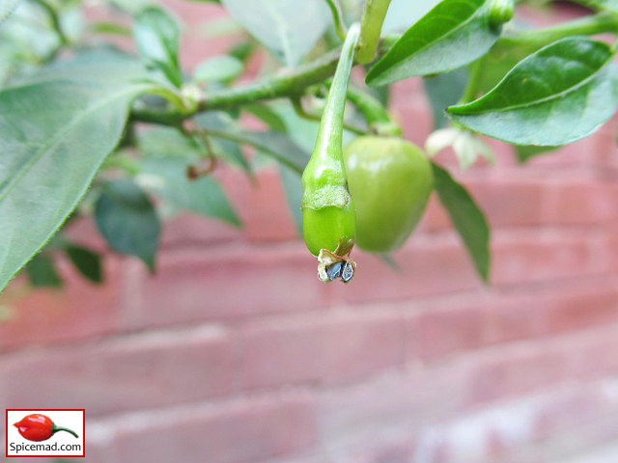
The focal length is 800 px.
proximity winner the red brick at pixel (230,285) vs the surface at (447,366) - the red brick at pixel (230,285)
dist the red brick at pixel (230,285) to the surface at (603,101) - 0.61 metres
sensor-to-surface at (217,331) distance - 0.88 metres
